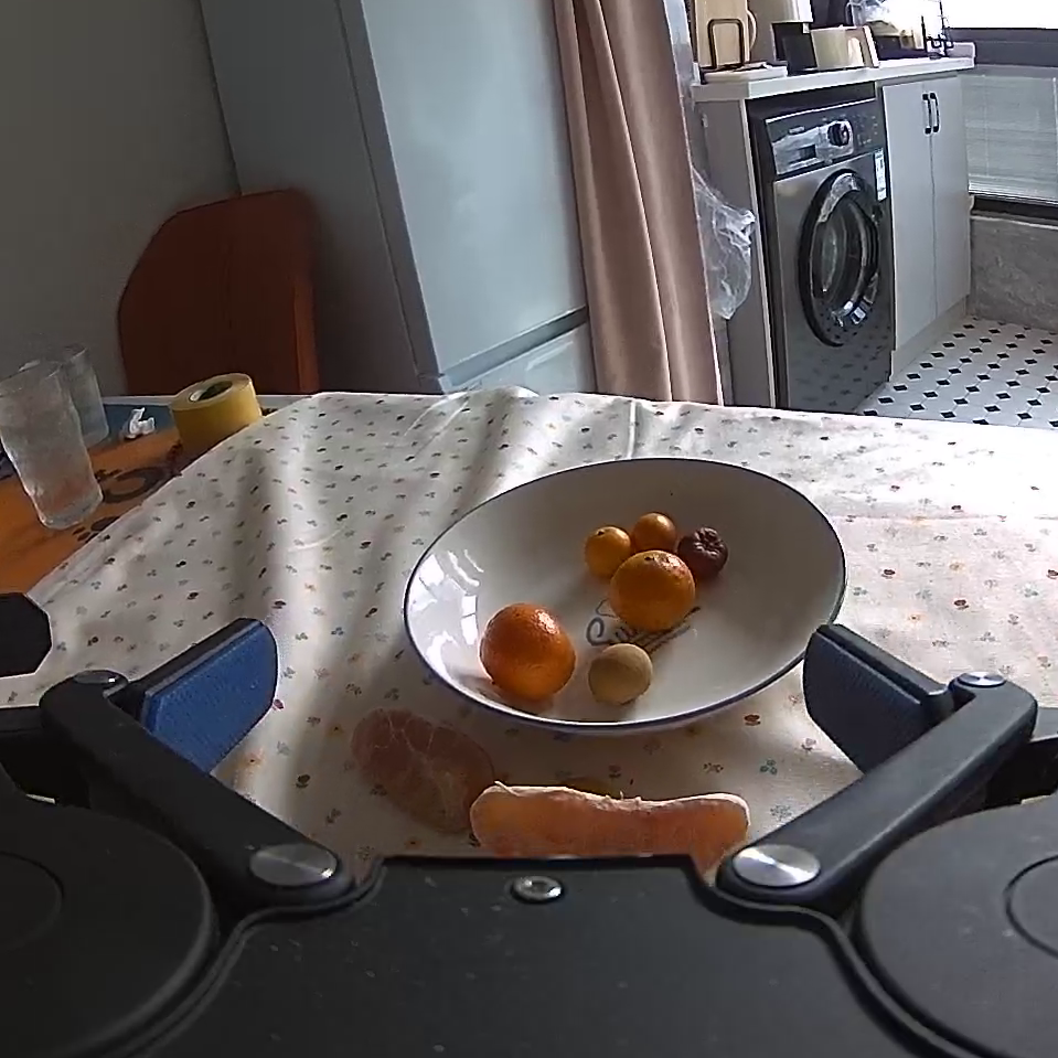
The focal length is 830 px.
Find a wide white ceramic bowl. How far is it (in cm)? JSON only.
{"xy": [509, 551], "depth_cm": 43.9}
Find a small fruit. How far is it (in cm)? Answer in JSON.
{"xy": [526, 650], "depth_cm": 33.8}
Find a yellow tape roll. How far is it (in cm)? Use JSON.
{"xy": [221, 406], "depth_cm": 67.9}
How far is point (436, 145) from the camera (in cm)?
113.9
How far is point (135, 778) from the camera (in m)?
0.067
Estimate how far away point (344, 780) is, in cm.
32.8
